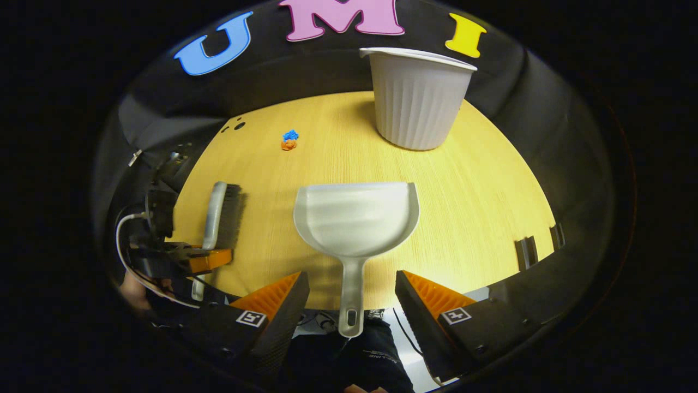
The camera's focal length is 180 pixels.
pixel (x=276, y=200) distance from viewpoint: 330 mm
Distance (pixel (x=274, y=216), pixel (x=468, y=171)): 422 mm
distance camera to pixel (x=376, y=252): 247 mm
